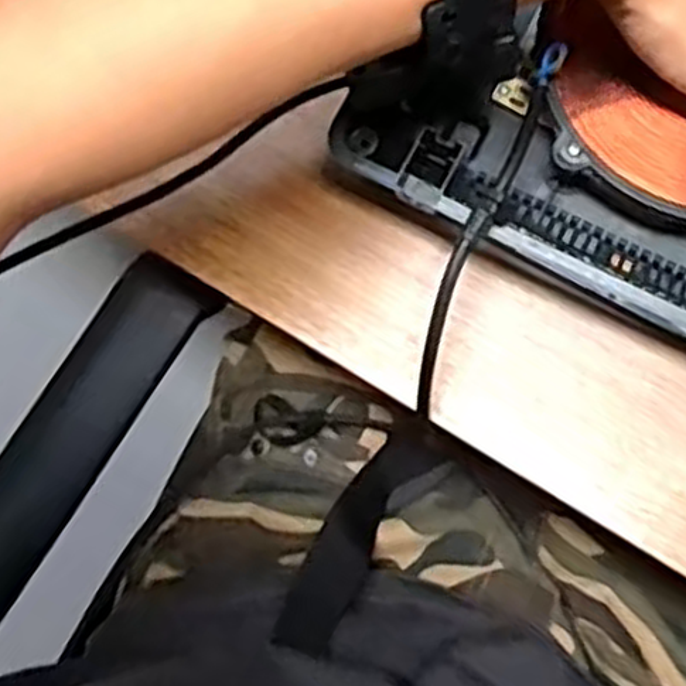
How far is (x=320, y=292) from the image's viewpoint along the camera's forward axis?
482 mm

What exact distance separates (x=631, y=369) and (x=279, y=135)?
0.667 feet

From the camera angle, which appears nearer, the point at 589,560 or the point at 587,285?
the point at 587,285

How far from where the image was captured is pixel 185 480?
67.8cm

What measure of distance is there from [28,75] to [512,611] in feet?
1.392

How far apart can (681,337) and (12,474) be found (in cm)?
36.2

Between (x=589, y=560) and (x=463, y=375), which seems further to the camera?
(x=589, y=560)

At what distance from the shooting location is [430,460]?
25.27 inches

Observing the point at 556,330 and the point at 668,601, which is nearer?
the point at 556,330

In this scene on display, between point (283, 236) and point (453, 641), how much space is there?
25.1 centimetres

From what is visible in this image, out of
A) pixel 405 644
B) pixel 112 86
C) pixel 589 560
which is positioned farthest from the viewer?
pixel 589 560

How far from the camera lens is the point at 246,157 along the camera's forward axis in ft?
1.594

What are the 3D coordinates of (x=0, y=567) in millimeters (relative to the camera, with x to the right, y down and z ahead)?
(-175, 114, 569)

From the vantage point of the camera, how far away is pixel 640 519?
44.5 centimetres

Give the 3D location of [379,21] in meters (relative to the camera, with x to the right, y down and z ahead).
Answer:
(0.012, -0.105, 0.316)

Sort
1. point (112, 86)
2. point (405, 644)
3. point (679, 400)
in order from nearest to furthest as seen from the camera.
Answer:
1. point (112, 86)
2. point (679, 400)
3. point (405, 644)

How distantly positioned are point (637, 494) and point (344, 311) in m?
0.159

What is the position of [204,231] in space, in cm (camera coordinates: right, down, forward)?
(-6.6, -5.5, 48.9)

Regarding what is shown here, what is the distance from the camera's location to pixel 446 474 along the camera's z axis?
651 mm

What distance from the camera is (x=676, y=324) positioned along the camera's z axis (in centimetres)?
45.4

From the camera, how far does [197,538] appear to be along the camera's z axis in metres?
0.619

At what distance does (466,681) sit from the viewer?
0.554m

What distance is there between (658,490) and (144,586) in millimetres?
323
